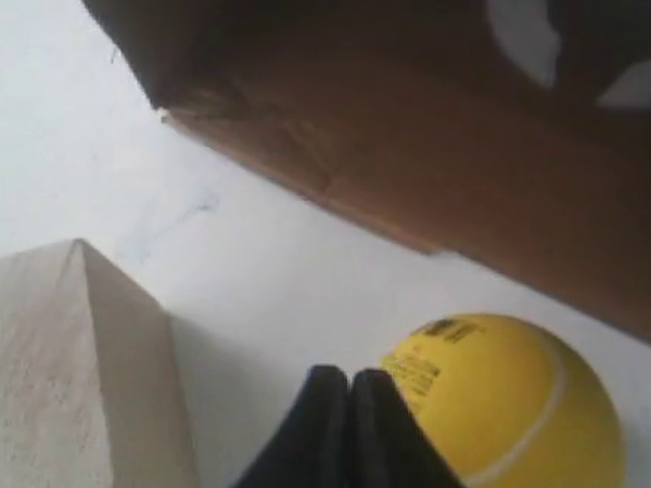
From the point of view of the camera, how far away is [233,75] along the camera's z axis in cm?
24.3

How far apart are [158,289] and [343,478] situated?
0.144 meters

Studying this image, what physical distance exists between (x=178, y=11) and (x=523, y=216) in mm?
121

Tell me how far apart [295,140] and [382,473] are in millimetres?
160

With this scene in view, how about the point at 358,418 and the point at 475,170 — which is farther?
the point at 475,170

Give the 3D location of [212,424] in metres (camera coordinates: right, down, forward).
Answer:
(-0.031, 0.050, 0.207)

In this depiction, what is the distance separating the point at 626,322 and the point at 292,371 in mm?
94

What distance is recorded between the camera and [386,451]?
90 millimetres

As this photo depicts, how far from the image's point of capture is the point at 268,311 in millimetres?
217

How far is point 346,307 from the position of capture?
0.214 metres

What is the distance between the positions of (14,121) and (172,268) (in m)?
0.081

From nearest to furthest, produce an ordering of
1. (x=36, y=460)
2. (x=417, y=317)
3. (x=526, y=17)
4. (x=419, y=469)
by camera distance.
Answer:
(x=419, y=469)
(x=36, y=460)
(x=417, y=317)
(x=526, y=17)

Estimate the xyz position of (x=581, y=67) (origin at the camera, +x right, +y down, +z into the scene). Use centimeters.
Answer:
(8.1, -5.6, 23.1)

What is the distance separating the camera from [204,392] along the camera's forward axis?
0.211 m

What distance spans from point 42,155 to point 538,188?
16.1 cm

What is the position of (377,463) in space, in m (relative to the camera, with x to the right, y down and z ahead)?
(0.006, 0.026, 0.087)

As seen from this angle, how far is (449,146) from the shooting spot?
0.226 metres

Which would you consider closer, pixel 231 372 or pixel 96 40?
pixel 231 372

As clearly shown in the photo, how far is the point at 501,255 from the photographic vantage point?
212 mm

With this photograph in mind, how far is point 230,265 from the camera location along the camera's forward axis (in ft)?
0.735

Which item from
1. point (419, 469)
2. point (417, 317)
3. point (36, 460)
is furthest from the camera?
point (417, 317)

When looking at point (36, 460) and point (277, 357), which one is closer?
point (36, 460)

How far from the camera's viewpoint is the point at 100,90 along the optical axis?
25.4cm
